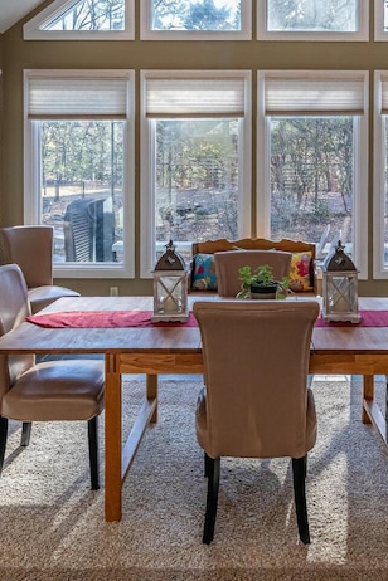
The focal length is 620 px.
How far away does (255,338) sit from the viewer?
2371 mm

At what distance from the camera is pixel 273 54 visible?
5.38m

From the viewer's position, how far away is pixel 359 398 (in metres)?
4.20

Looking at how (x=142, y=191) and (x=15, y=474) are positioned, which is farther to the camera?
(x=142, y=191)

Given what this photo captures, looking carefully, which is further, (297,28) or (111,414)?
(297,28)

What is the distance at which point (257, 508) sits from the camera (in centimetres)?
295

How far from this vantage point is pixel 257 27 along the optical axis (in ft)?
17.6

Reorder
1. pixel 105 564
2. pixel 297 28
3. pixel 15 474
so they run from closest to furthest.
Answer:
1. pixel 105 564
2. pixel 15 474
3. pixel 297 28

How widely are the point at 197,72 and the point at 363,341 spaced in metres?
3.54

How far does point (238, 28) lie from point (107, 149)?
5.36 ft

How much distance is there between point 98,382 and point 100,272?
2869mm

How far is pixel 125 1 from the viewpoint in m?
5.39

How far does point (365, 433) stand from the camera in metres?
3.72

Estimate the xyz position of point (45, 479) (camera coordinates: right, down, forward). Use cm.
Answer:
(-72, 91, 324)

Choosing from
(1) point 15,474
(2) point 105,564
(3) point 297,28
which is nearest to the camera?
(2) point 105,564

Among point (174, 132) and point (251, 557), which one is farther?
point (174, 132)

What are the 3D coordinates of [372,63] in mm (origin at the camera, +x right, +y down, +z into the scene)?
(1618, -2059, 5362)

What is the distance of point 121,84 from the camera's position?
5.50m

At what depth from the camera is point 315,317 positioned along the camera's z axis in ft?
7.71

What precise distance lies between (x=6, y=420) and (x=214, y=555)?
113cm

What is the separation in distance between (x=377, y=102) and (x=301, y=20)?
3.34 ft

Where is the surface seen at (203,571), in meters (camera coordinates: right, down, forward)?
(0.04, 1.04, 2.52)

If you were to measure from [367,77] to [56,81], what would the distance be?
2.84 m
